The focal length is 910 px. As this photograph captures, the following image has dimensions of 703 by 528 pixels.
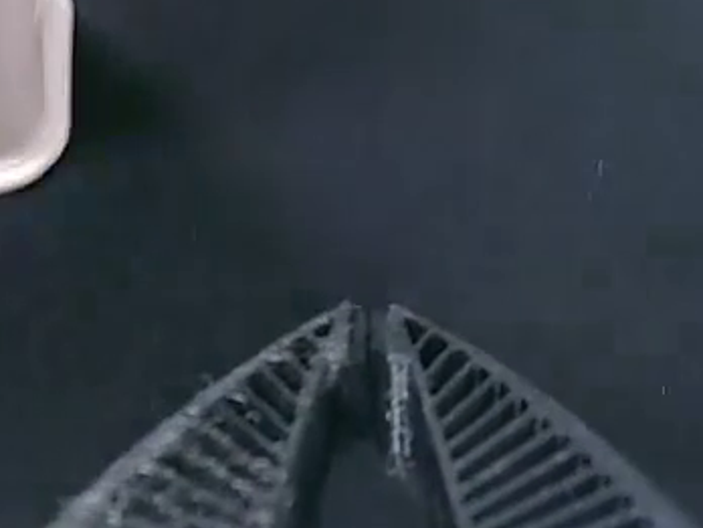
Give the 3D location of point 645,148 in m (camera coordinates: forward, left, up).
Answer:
(0.263, -0.087, 0.034)

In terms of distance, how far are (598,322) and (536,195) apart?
3.9 cm

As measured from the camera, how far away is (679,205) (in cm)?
25.6

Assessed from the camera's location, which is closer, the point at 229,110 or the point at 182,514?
the point at 182,514

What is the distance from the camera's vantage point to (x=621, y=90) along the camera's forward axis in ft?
0.893

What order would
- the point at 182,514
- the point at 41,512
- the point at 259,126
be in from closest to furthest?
the point at 182,514
the point at 41,512
the point at 259,126

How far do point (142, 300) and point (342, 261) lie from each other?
0.156ft

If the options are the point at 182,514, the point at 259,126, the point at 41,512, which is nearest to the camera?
the point at 182,514

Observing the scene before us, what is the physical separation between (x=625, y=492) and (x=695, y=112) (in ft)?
0.677

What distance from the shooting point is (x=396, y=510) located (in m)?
0.206

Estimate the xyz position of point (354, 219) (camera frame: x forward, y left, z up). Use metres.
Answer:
(0.236, -0.001, 0.011)

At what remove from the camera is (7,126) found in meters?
0.211

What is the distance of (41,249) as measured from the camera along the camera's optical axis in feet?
0.722

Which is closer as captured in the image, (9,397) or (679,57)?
(9,397)

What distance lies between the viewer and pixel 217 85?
24.8cm

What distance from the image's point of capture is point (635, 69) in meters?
0.277

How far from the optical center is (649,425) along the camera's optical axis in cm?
22.4

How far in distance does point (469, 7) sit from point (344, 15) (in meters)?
0.040

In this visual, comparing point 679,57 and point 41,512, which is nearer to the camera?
point 41,512

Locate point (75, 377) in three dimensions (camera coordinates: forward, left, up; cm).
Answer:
(20.8, 5.9, -2.4)

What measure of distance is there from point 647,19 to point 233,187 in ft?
0.494

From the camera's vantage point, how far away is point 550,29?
279mm

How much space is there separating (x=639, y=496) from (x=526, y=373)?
0.131 meters
